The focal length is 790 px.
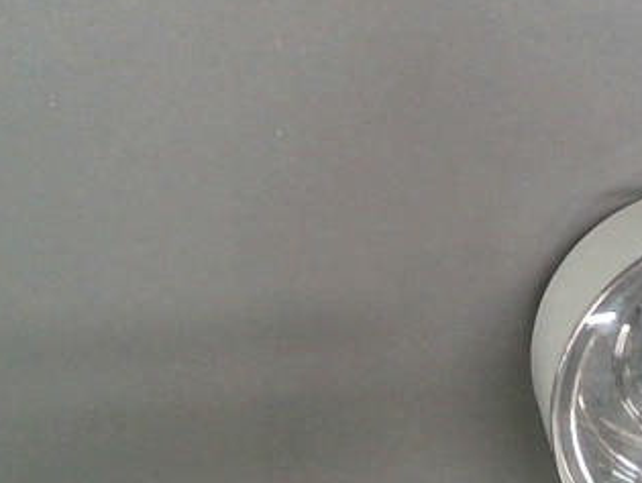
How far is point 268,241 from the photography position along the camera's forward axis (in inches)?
23.74

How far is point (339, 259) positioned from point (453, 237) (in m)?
0.087

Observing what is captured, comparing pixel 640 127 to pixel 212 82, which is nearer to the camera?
pixel 640 127

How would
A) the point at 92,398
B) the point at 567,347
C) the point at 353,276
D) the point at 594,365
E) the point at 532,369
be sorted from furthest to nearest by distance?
the point at 92,398 → the point at 353,276 → the point at 532,369 → the point at 594,365 → the point at 567,347

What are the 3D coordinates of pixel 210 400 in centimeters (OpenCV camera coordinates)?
(-8.3, 12.4, 64.0)

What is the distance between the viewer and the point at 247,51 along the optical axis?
0.575 m

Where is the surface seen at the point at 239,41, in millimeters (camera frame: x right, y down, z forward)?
(-55, -141, 574)

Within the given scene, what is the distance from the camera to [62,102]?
608 mm

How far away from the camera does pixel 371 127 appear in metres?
0.570

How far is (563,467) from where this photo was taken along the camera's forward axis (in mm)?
464

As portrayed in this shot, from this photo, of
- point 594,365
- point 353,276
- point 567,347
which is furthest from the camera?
point 353,276

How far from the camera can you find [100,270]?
0.632 metres

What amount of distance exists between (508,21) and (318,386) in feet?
1.012

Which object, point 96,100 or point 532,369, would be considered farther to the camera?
point 96,100

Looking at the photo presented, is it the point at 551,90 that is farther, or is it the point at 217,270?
the point at 217,270

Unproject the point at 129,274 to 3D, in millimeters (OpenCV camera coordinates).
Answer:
(-141, 25, 628)

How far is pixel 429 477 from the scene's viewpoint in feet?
2.043

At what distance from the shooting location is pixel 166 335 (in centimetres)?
63.4

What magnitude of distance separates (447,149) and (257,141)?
137 millimetres

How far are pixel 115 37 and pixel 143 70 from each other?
2.9 centimetres

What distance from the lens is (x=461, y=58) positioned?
54.8 centimetres

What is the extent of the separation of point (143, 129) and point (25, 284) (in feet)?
0.508

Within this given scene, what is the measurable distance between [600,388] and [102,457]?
39.7 centimetres
